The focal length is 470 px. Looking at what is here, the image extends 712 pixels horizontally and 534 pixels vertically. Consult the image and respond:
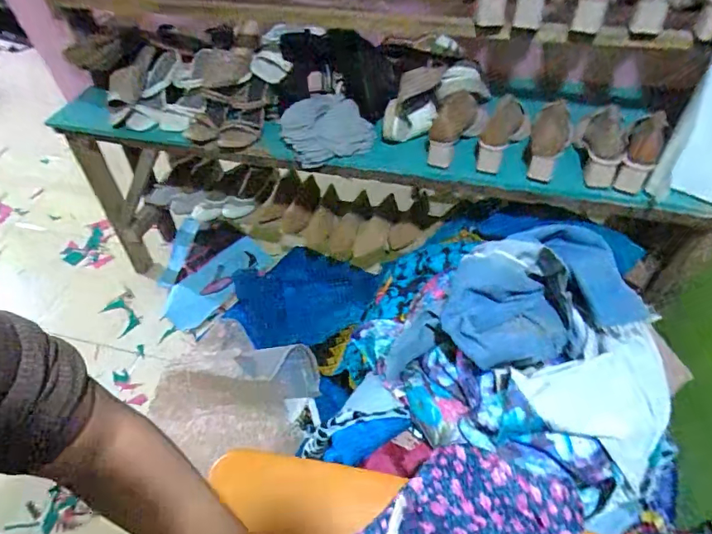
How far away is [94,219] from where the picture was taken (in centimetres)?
183.1

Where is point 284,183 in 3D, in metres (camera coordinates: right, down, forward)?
(-0.222, -0.260, 1.470)

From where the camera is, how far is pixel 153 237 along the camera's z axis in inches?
65.97

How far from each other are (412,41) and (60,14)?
827mm

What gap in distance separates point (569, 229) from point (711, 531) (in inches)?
27.44

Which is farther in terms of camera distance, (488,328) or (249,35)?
(249,35)

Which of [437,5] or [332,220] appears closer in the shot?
[437,5]

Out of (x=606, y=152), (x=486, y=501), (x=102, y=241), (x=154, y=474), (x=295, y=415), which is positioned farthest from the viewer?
(x=102, y=241)

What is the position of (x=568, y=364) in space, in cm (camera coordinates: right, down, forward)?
(26.2, 12.1, 57.8)

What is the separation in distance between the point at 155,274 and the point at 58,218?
58.4cm

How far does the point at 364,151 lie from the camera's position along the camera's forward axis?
3.325ft

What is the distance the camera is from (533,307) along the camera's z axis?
62.9 centimetres

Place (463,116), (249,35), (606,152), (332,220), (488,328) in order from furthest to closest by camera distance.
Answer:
(332,220), (249,35), (463,116), (606,152), (488,328)

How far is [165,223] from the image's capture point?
162.5 cm

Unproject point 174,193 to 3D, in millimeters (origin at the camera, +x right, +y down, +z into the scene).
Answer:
(-568, -231, 1467)

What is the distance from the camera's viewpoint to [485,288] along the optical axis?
61.0 cm

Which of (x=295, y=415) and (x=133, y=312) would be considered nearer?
(x=295, y=415)

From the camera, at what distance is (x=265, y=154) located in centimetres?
103.6

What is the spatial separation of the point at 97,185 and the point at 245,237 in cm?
47.6

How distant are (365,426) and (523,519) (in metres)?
0.263

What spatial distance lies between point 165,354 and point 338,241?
0.637m

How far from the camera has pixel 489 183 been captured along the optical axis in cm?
97.0

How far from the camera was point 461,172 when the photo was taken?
96.4cm
